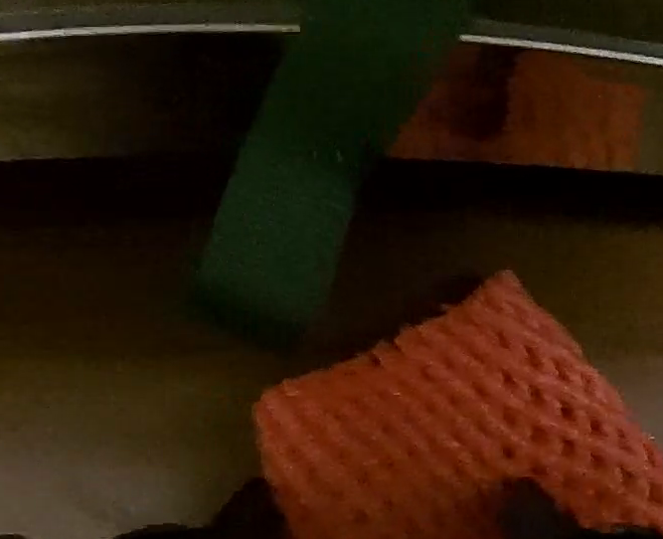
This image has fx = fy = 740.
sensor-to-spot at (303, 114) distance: 3.5in
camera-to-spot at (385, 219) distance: 7.8in
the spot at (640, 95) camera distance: 3.8in
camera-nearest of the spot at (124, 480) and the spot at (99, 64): the spot at (99, 64)
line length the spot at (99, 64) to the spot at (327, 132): 1.2in
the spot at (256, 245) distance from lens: 3.6in
